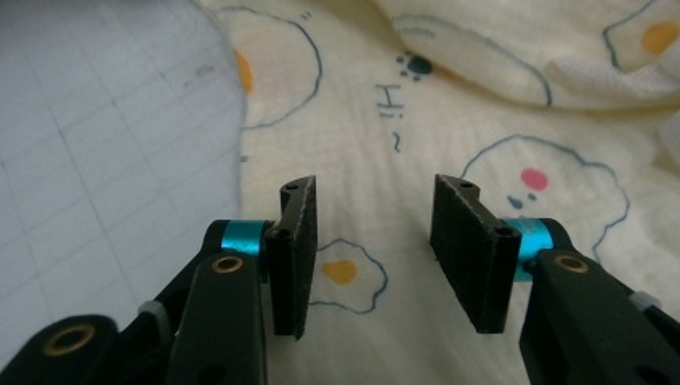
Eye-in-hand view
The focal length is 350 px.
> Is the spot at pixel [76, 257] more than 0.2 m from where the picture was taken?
No.
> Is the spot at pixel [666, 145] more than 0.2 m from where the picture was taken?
No.
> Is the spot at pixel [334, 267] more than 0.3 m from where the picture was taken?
No.
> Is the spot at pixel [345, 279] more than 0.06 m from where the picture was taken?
Yes.
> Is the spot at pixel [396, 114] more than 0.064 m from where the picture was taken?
Yes.
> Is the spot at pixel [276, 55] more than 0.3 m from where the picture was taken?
No.
